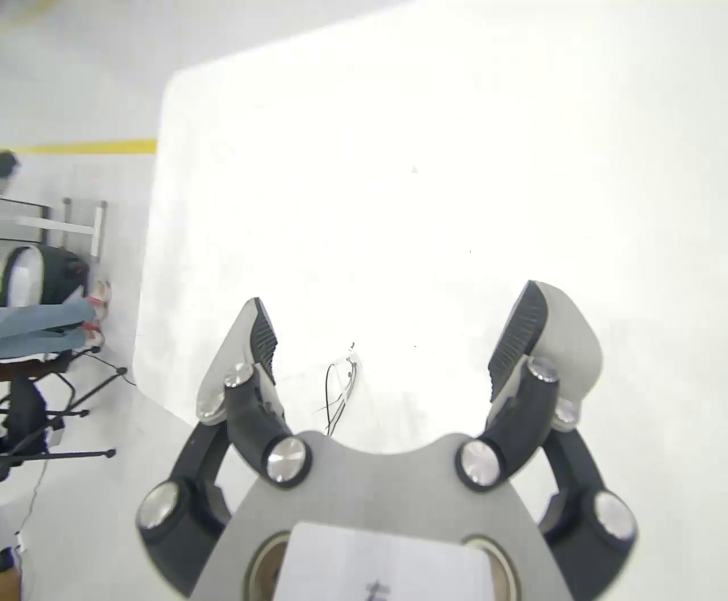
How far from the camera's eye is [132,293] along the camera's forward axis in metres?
1.823

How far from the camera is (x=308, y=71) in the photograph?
0.341 metres

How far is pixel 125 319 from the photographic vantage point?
1.856 metres

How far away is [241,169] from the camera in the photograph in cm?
38.8

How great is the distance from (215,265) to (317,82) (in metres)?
0.303

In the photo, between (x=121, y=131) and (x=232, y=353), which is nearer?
(x=232, y=353)

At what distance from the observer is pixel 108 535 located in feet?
6.023

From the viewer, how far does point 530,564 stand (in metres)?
0.044

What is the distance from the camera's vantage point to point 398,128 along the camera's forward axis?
0.920 ft

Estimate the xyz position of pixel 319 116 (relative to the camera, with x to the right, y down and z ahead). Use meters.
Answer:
(-0.086, -0.215, 0.330)

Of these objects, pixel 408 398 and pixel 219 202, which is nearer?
pixel 408 398

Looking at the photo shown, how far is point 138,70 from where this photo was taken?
6.014ft

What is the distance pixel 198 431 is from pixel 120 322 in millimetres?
2651

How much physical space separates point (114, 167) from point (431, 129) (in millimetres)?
2788

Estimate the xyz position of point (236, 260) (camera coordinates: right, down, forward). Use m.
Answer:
(-0.223, -0.030, 0.379)

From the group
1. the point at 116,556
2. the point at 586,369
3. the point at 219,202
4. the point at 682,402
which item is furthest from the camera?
the point at 116,556

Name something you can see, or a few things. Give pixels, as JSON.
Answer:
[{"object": "zip tie", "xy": [346, 400]}]

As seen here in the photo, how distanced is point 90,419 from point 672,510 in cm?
335.0
